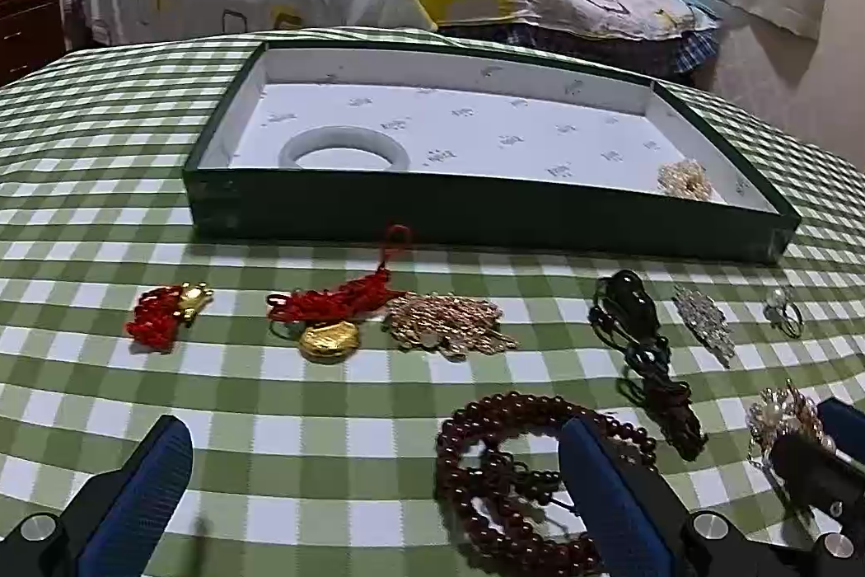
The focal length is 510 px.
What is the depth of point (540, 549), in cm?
11.8
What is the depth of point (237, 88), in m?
0.283
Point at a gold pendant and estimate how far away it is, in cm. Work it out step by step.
Pixel: (324, 340)
Edges: (299, 348), (359, 338)
Size in pixels = sqrt((359 - 299)^2 + (348 - 338)^2) = 61 px
Real size: about 2.1 cm
Distance = focal length * real size / size in pixels = 510 * 2.1 / 61 = 17.6 cm
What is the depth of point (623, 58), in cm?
98.6
